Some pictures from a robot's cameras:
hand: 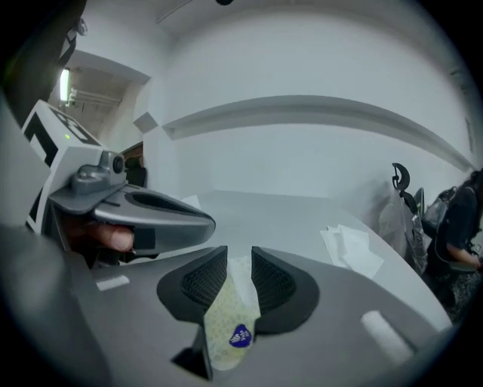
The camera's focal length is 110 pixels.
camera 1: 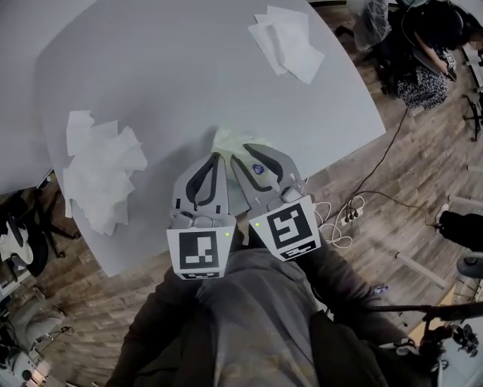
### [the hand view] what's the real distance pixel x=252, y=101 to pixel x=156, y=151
108.8 cm

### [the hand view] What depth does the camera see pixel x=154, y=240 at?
6.8 cm

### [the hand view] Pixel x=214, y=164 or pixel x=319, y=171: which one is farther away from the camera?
pixel x=214, y=164

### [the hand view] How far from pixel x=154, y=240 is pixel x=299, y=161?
92.4 cm

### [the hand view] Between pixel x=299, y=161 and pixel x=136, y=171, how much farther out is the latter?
30.9 cm

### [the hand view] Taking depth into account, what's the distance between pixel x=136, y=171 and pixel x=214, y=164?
102.4 cm

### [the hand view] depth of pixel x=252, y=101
70.3 cm

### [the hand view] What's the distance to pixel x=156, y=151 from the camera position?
105.4 cm

